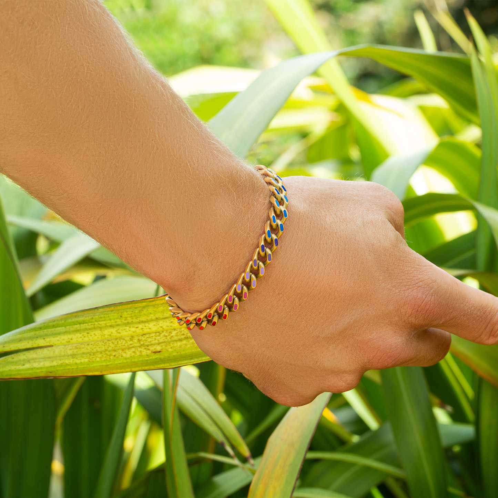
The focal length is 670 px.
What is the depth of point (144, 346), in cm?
27.8
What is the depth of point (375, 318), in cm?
26.3
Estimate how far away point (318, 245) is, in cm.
26.1
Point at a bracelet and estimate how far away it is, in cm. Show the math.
Pixel: (252, 265)
Opposite edges: (200, 329), (285, 189)
Apparent size = √((285 - 200)² + (329 - 189)²) = 164 px
Actual size ≈ 6.3 cm
Distance from the camera = focal length × actual size / apparent size = 670 × 6.3 / 164 = 25.7 cm
